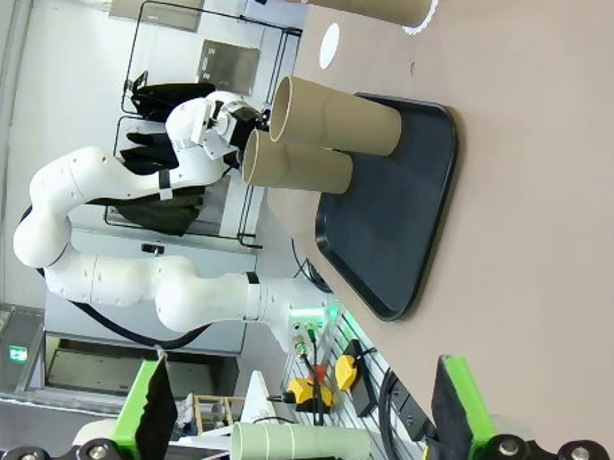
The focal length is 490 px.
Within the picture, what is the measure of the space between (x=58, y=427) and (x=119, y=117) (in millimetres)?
2629

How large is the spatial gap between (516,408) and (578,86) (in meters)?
0.272

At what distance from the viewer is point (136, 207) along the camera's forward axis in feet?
13.405

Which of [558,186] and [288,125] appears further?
[288,125]

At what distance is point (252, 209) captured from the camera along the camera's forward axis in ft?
15.266

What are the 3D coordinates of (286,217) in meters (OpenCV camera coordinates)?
(-0.045, -0.027, 1.052)

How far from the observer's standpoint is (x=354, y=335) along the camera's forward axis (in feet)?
3.226

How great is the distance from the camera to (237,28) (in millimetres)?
4067

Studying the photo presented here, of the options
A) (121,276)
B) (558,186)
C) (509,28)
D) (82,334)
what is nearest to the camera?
(558,186)

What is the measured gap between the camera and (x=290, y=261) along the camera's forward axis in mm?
3628

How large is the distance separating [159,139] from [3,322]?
238.3 centimetres

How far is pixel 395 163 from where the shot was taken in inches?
24.82

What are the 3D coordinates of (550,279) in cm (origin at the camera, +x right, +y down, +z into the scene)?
(19.7, 3.9, 36.2)

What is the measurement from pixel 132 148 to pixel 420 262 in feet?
12.826

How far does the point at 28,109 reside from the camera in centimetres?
370.2

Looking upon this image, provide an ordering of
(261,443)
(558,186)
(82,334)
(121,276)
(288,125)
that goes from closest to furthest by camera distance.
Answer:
(558,186), (288,125), (261,443), (121,276), (82,334)

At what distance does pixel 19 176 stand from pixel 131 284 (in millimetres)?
3657

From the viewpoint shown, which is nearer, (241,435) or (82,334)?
(241,435)

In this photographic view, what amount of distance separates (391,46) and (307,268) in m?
0.658

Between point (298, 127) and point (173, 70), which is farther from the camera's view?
point (173, 70)

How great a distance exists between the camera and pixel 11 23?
10.615ft

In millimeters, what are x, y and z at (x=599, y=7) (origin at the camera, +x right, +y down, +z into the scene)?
(243, -184, 323)

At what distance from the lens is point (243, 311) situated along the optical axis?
105.7cm
